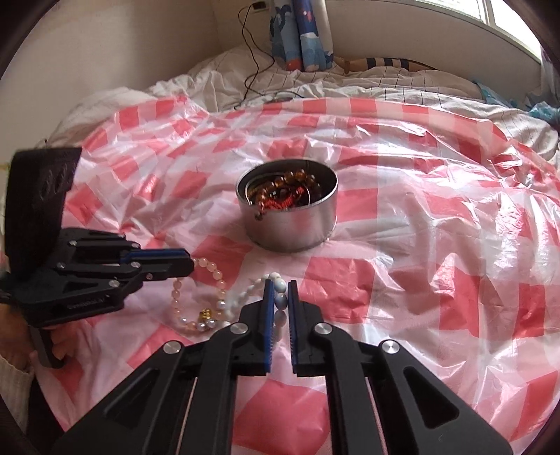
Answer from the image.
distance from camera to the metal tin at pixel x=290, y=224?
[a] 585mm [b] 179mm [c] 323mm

b

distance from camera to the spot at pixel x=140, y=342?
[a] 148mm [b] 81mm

a

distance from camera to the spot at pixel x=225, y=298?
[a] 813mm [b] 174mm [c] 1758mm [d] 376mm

b

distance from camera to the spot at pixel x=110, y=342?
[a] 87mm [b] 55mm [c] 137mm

c

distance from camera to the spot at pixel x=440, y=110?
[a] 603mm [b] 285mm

b

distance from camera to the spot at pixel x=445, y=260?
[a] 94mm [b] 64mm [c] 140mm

c

